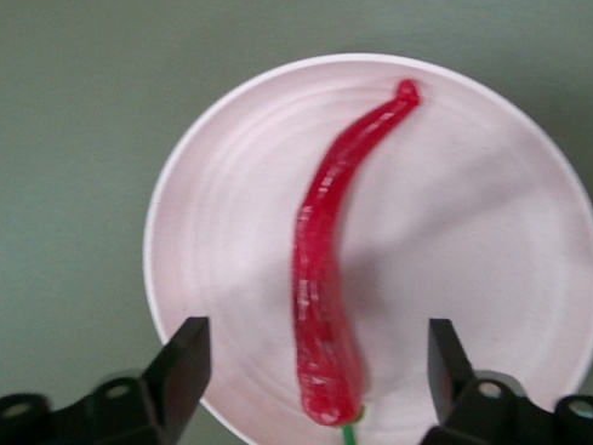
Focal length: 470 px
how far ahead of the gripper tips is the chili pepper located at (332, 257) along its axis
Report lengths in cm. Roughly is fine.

6

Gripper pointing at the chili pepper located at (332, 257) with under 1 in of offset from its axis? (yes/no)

yes

